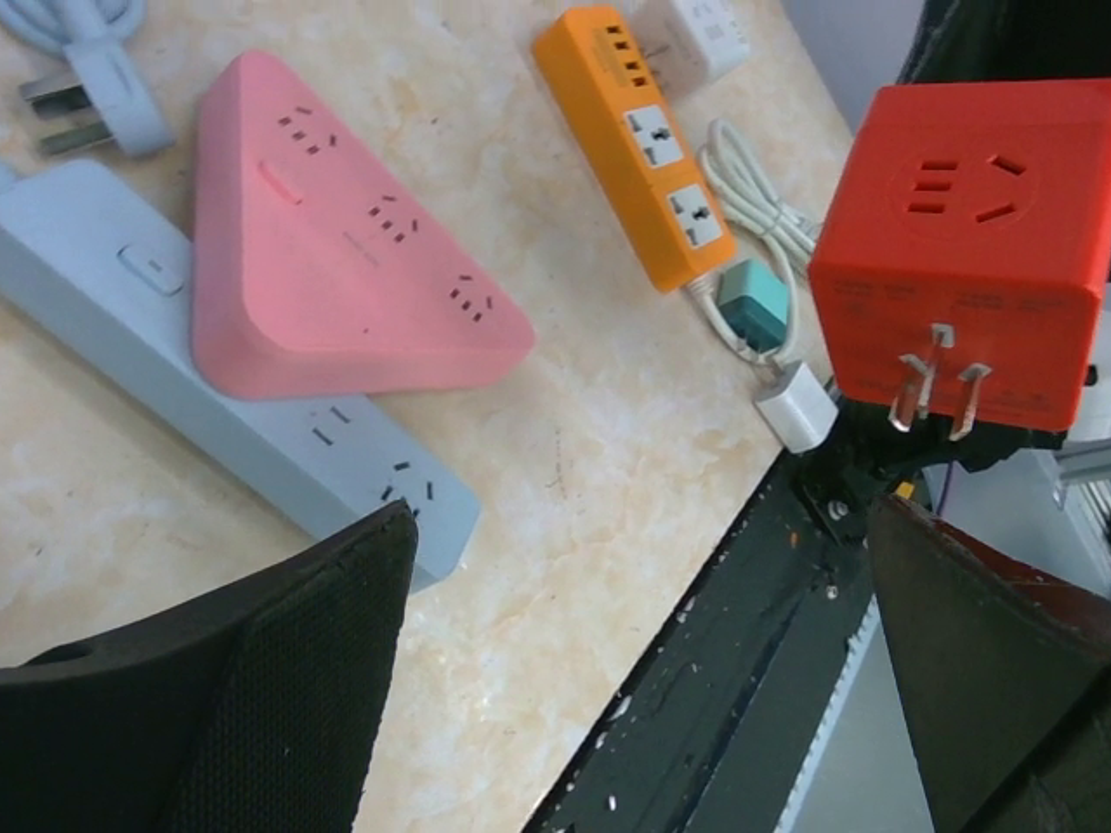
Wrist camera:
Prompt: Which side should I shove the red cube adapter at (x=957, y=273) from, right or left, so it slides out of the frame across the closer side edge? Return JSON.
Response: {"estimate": "left"}

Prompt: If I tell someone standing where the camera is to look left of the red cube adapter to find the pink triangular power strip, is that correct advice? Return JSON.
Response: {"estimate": "yes"}

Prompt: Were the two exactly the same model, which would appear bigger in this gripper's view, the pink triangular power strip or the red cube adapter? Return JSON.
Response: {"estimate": "the red cube adapter"}

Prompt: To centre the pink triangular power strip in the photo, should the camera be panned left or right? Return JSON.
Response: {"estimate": "left"}

